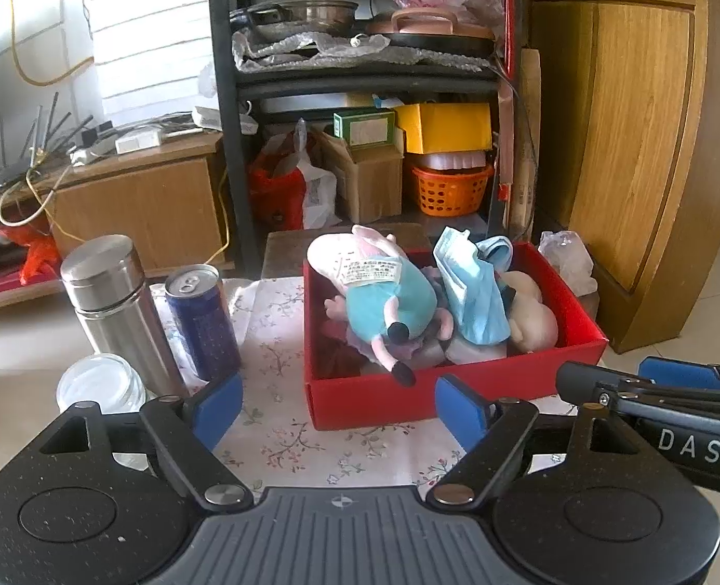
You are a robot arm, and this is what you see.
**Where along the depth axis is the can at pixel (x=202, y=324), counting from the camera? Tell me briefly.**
Estimated at 331 millimeters.

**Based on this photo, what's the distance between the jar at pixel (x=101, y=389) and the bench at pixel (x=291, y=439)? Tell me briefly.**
Roughly 176 millimeters.

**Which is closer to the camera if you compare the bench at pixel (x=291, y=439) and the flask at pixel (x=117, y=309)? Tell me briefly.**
The closer one is the flask.

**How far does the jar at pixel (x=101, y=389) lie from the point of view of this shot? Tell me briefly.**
205 millimeters.

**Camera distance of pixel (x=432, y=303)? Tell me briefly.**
326 millimeters.

